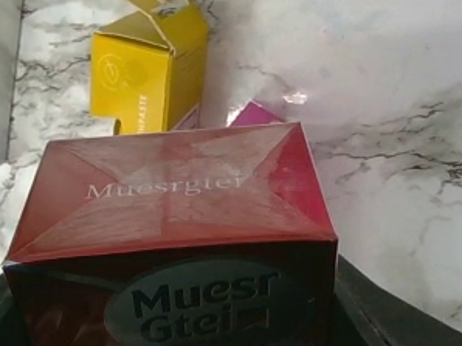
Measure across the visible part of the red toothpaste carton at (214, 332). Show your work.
Physical size ≈ 5.2 cm
Opposite edges: (30, 332), (324, 332)
Apparent size = 324 - 30 = 294 px
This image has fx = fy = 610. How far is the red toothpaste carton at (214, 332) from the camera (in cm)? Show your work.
Depth = focal length * physical size / apparent size = 610 * 5.2 / 294 = 10.8 cm
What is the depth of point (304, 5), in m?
0.221
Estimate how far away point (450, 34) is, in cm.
20.7
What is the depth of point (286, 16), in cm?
22.6
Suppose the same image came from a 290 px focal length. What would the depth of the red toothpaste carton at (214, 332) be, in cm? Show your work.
Depth = focal length * physical size / apparent size = 290 * 5.2 / 294 = 5.1 cm
